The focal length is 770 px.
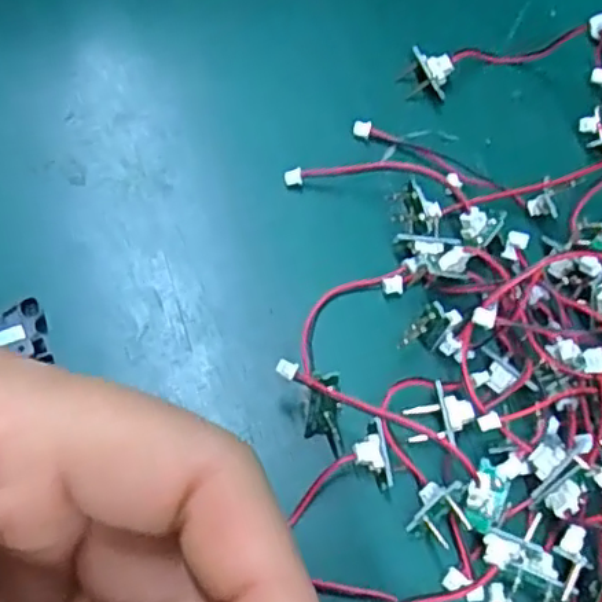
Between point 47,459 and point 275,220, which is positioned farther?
point 275,220

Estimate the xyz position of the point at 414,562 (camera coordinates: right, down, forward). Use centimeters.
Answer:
(2.6, 5.9, 17.2)

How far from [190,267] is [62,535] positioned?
97mm

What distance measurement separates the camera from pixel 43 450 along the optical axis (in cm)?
10.6

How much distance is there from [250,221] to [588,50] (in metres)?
0.116

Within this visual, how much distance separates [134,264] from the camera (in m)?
0.200

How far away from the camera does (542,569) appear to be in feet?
0.541

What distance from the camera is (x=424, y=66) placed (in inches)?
8.97

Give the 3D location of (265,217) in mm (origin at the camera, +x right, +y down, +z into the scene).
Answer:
(-10, -23, 210)

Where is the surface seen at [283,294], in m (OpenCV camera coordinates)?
(-0.004, -0.002, 0.199)

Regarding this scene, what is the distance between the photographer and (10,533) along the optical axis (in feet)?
0.363

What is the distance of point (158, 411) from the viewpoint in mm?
115

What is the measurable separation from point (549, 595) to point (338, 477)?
2.07 inches

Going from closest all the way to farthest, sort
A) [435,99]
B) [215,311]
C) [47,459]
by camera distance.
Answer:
[47,459], [215,311], [435,99]

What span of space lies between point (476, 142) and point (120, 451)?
15.2 centimetres

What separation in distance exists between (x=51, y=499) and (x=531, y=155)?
0.168 meters

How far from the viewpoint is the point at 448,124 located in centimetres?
22.5

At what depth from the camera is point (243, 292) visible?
0.654 ft

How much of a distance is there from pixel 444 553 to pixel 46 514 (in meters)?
0.096

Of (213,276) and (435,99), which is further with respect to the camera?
(435,99)

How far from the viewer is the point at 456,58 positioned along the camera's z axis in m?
0.229

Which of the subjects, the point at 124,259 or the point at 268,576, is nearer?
the point at 268,576

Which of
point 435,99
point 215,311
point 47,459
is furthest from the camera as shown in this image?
point 435,99
